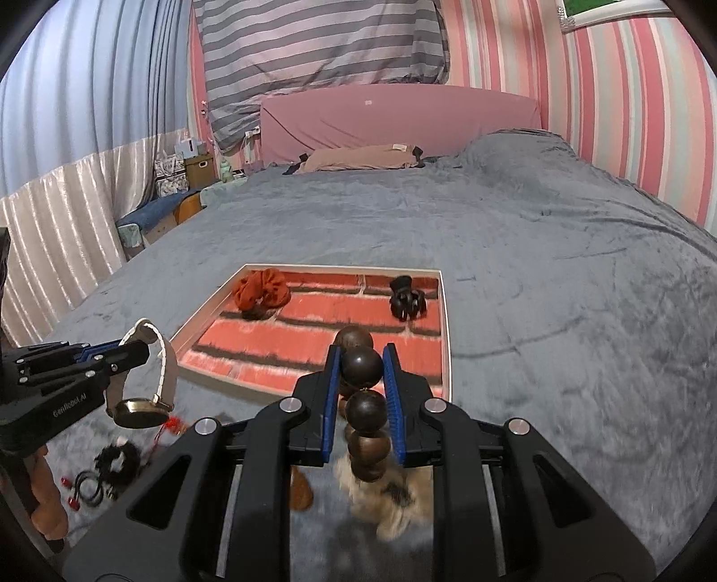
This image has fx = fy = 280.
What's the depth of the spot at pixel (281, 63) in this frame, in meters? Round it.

About 1.39 m from the camera.

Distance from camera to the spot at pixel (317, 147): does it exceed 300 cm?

nope

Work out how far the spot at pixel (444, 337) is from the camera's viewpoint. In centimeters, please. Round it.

Roughly 30 cm.

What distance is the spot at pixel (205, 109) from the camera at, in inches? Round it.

Roughly 65 in.

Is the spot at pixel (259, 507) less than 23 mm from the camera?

nope

